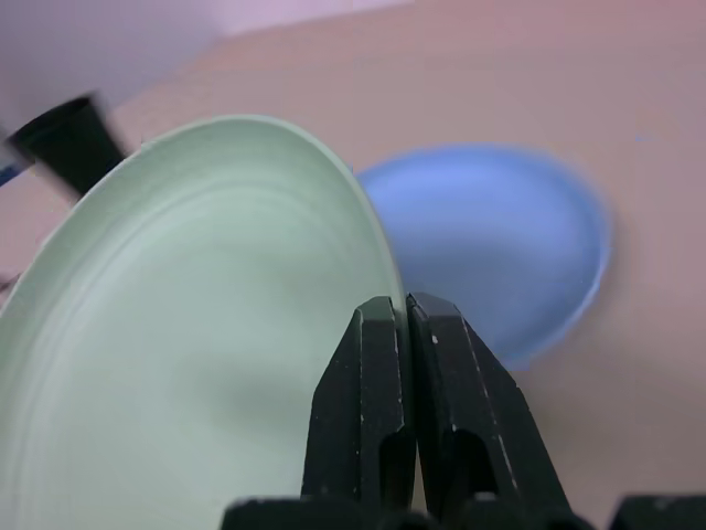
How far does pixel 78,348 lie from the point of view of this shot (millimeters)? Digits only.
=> 186
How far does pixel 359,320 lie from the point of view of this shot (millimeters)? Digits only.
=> 82
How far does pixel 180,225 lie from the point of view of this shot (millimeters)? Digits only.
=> 179
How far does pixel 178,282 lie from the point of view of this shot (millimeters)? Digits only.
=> 173
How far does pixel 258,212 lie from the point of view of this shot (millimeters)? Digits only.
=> 155
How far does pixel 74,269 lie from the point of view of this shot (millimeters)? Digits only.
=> 194
